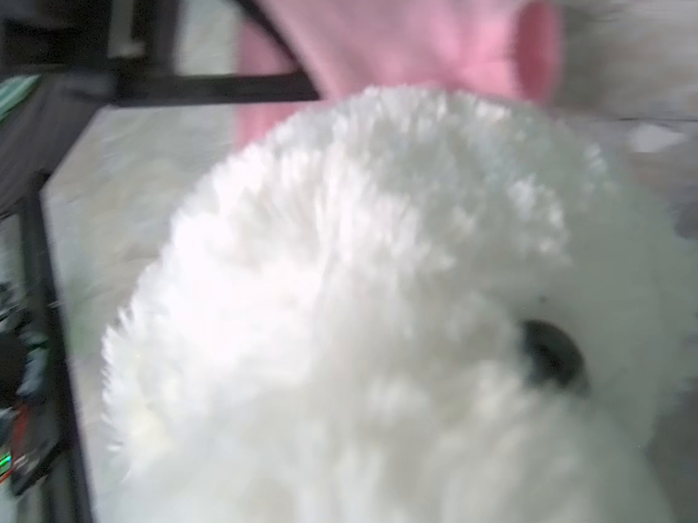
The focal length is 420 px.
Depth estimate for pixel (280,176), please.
Depth: 7.1 cm.
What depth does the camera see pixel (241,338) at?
It's roughly 6.5 cm from the lens.
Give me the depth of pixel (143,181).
Close to 44.8 cm.
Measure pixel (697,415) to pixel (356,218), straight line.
Close to 15.3 cm.
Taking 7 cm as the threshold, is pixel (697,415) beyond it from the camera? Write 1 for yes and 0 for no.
1
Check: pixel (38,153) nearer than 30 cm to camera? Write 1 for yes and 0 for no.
0
